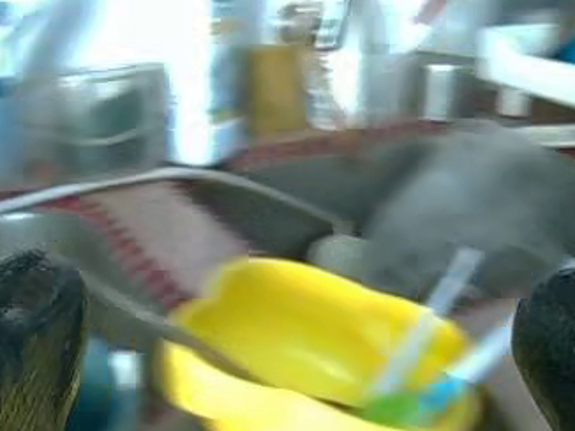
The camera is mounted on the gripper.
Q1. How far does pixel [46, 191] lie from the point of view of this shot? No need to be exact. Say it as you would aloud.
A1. five hundred ninety-two millimetres

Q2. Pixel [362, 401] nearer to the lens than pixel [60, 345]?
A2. no

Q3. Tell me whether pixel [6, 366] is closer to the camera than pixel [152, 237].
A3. yes

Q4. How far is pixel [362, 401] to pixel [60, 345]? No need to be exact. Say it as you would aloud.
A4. two hundred eight millimetres

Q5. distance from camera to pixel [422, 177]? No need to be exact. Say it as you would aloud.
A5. seven hundred eighty-nine millimetres

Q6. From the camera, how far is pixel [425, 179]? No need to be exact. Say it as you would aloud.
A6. seven hundred eighty-three millimetres

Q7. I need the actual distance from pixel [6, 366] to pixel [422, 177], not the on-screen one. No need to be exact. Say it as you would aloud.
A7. seven hundred forty-three millimetres

